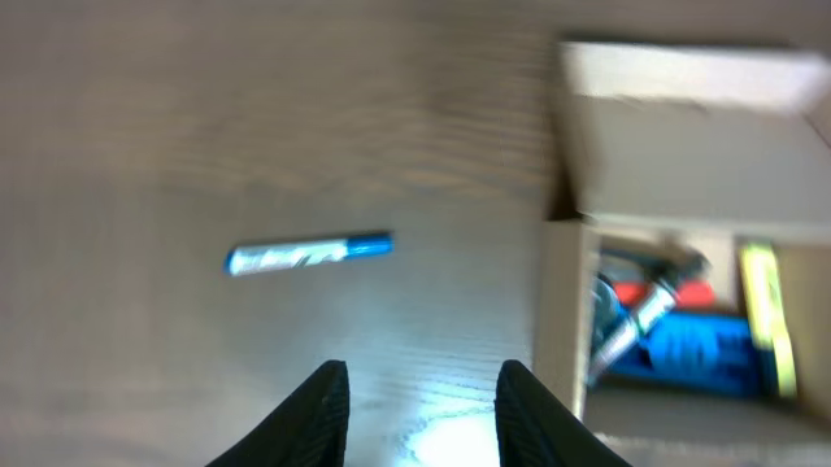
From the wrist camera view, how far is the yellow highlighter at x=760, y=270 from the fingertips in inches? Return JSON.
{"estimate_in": 14.0}
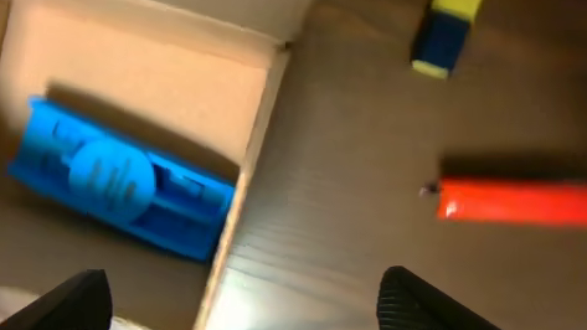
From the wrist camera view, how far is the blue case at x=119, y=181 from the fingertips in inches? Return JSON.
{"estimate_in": 6.5}
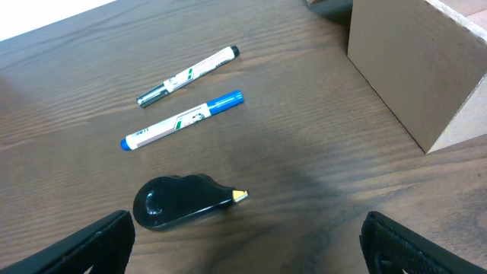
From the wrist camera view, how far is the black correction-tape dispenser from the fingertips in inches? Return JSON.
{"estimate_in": 4.9}
